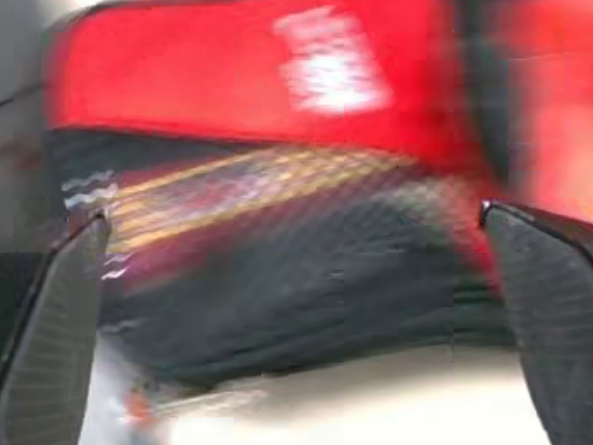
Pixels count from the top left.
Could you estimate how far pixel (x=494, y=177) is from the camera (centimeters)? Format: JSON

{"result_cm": 20.2}

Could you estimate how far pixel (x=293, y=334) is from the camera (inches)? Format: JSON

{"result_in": 7.9}

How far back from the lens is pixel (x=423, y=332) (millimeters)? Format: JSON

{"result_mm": 202}

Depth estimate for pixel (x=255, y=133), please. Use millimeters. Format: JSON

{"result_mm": 210}

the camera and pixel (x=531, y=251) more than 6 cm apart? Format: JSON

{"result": true}

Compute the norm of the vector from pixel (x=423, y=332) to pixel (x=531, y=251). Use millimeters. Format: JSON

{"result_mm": 111}

